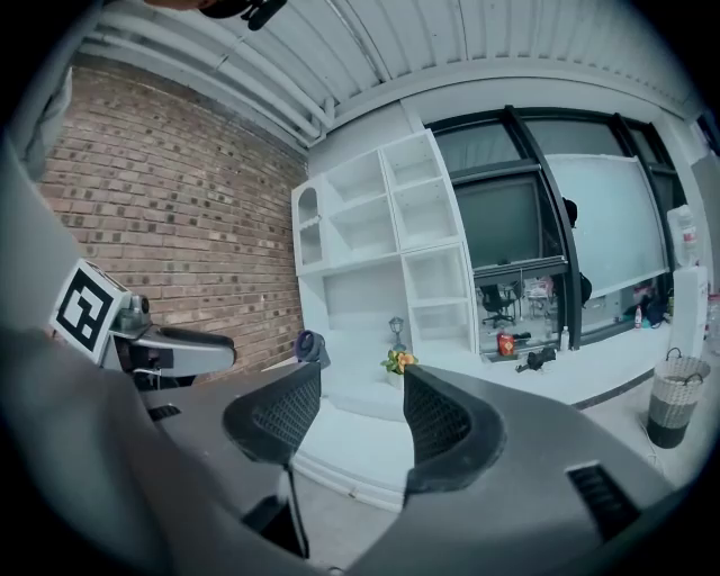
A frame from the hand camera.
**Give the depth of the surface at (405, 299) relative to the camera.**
That's 108.7 centimeters.

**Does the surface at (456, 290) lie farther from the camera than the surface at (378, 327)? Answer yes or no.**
No

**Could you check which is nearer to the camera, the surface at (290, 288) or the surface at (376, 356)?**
Looks like the surface at (376, 356).

